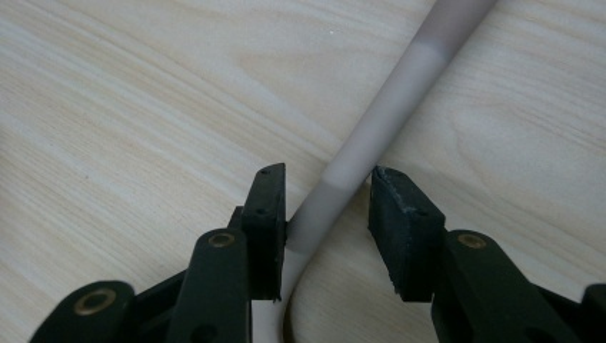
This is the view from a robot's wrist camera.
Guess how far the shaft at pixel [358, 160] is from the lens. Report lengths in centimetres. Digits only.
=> 9.2
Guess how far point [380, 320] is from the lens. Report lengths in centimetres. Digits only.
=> 11.5
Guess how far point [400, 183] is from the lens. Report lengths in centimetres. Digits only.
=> 8.4
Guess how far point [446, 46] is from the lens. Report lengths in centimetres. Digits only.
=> 9.1
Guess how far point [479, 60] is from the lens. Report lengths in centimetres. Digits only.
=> 11.3
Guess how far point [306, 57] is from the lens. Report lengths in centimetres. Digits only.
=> 12.5
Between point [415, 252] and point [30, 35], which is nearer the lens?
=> point [415, 252]
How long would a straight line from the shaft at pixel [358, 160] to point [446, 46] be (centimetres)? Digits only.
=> 4.3
